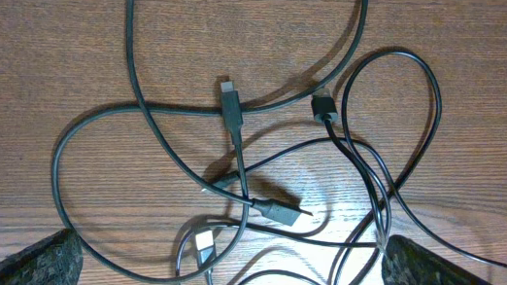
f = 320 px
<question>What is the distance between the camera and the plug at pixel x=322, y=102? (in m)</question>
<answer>0.206 m.</answer>
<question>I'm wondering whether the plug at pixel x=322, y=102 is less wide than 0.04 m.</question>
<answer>Yes</answer>
